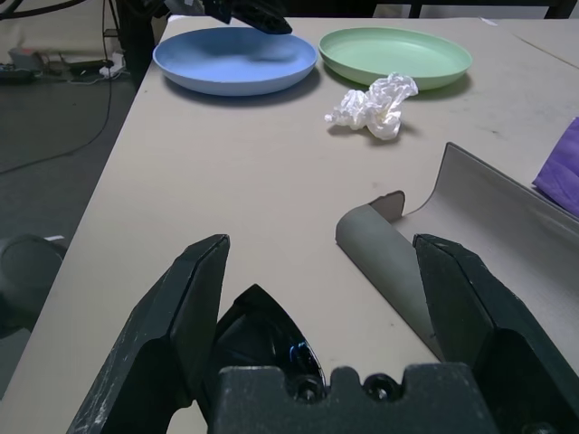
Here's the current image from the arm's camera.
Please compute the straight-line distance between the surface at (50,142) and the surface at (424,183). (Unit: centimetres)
Around 206.1 cm.
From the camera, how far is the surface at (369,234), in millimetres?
Around 201 mm.
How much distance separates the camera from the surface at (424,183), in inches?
Around 11.0 in.
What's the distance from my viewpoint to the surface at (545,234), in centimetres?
Around 19.1 cm.
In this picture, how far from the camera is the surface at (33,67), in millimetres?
Around 2294 mm.
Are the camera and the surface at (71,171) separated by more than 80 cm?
Yes.
